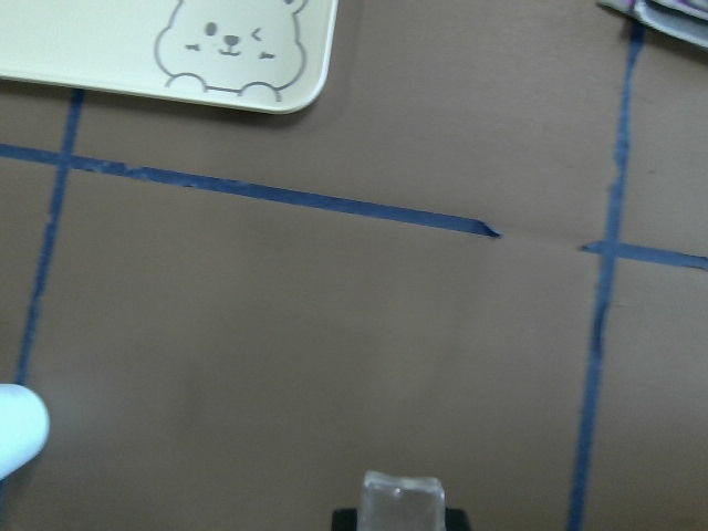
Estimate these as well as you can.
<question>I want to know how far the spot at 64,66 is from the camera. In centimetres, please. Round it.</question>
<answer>38 cm</answer>
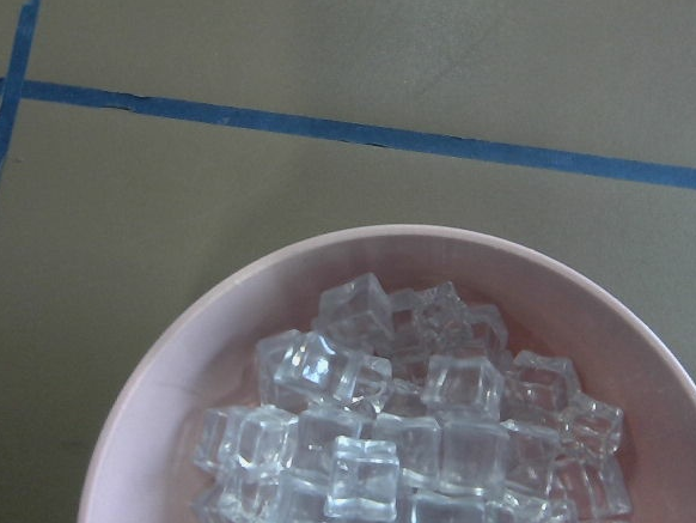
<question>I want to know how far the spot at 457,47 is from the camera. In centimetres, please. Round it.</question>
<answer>28 cm</answer>
